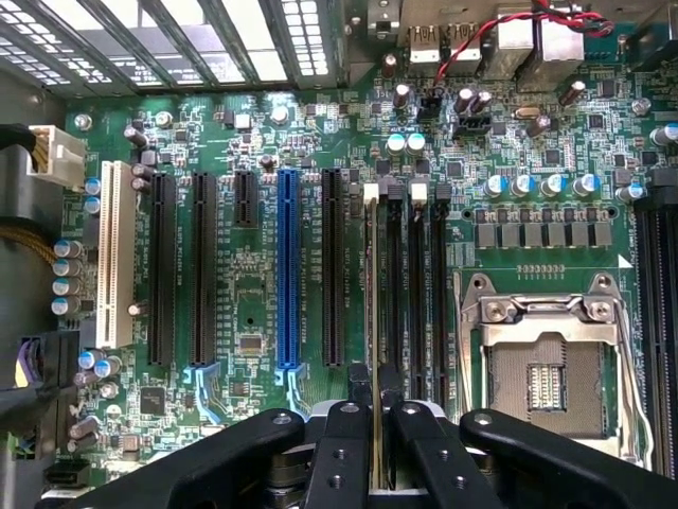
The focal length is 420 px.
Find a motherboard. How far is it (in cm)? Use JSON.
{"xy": [249, 286], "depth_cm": 19.8}
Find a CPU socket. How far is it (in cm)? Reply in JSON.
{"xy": [546, 366], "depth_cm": 18.5}
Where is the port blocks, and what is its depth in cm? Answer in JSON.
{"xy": [425, 45], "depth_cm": 18.5}
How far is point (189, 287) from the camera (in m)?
0.199
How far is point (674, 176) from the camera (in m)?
0.185
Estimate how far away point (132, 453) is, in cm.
19.6
